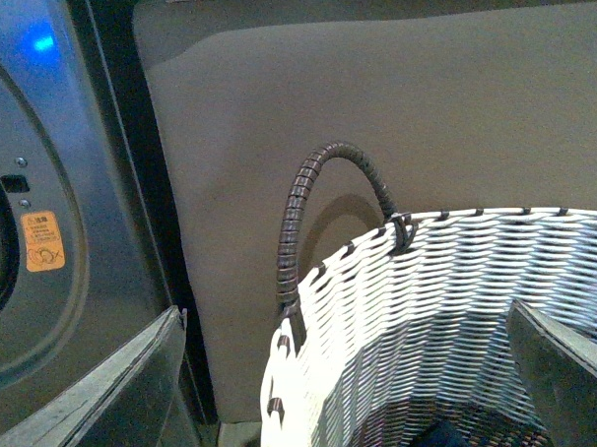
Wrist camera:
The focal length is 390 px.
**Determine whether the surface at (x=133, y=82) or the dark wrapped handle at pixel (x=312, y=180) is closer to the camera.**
the dark wrapped handle at pixel (x=312, y=180)

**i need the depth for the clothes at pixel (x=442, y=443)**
about 43.8 centimetres

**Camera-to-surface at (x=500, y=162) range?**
about 33.5 centimetres

